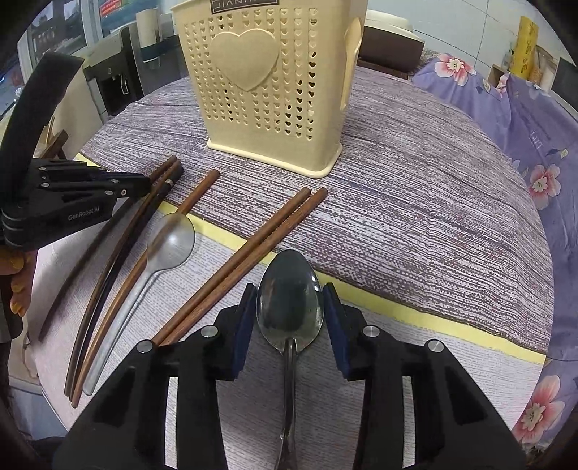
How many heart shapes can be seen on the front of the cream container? One
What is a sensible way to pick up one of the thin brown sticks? Grip it gently across its narrow width near the middle and lift it straight up.
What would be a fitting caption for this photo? Cutlery and wooden sticks lie on a wood-grain table beside a cream plastic container.
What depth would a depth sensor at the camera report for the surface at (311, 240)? The depth is 150 millimetres.
